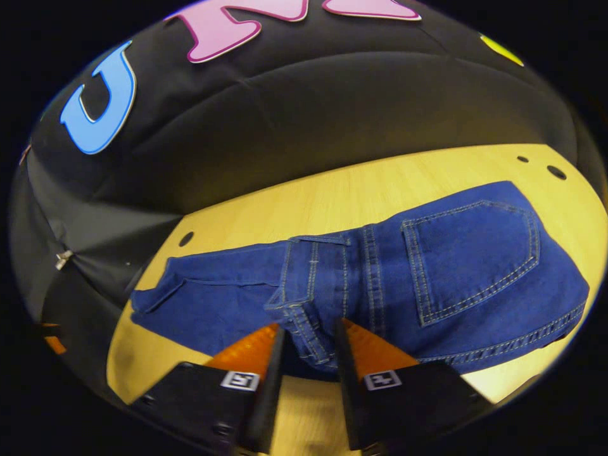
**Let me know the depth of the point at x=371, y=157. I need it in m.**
0.387 m.

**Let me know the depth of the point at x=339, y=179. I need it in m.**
0.385 m.

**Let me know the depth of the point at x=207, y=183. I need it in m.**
0.440 m.

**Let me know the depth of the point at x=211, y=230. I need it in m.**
0.435 m.

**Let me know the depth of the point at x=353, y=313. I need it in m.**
0.155 m.

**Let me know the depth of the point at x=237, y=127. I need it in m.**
0.306 m.

